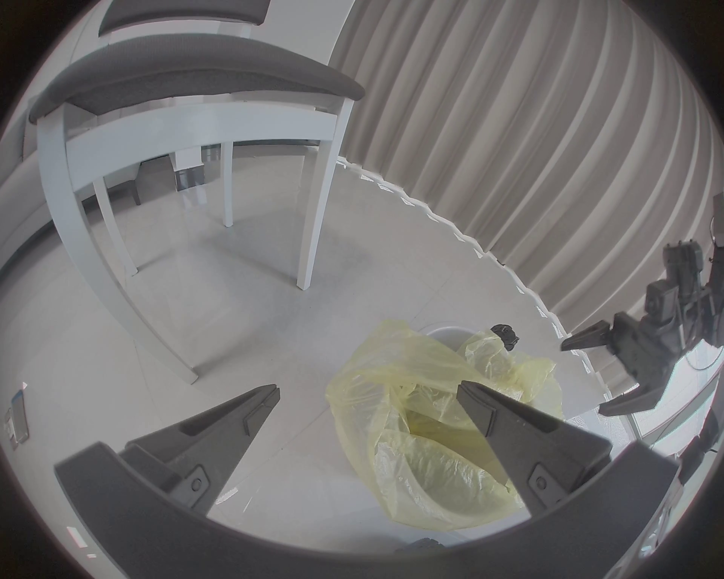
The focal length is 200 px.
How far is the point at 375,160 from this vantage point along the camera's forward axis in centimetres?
134.0

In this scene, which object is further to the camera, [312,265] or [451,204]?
[451,204]

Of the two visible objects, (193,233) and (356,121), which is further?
(356,121)

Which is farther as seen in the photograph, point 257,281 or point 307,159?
point 307,159

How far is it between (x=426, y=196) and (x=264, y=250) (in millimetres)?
1170

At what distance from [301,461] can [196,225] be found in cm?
73.8

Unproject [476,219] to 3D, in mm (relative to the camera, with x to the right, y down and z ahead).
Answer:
(724, -442, 1082)

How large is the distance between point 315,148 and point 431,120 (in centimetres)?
115.9

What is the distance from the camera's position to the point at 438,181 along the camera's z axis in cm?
115.5

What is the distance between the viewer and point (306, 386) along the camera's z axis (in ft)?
1.150

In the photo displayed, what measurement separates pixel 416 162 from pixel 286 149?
1103mm

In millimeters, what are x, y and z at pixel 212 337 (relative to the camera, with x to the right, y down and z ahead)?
(-312, 100, 340)

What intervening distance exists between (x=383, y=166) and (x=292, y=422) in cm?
161.1

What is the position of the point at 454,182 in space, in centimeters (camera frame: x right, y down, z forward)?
(58.1, -67.1, 105.4)

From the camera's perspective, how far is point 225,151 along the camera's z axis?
392 mm

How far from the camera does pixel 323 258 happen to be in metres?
0.608

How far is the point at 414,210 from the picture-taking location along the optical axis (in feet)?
3.959

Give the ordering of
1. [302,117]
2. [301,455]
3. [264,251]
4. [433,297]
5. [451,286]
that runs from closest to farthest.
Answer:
[302,117] < [301,455] < [264,251] < [433,297] < [451,286]

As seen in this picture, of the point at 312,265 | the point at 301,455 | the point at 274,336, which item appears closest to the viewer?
the point at 301,455

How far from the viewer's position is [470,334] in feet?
0.799

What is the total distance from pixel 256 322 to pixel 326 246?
0.356 m

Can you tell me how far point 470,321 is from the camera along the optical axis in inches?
25.64

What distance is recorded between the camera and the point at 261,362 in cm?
34.9
